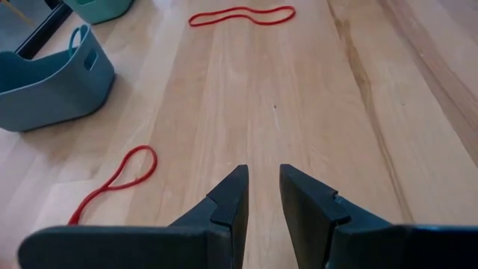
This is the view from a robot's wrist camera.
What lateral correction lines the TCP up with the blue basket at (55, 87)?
left by 19 cm
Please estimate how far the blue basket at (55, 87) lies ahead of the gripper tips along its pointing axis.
about 14 cm
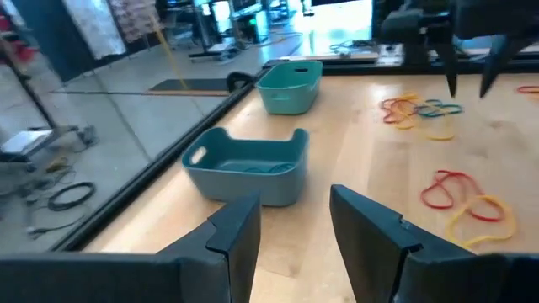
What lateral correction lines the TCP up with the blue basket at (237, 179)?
left by 5 cm
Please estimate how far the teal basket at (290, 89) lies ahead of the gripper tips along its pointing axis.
about 40 cm
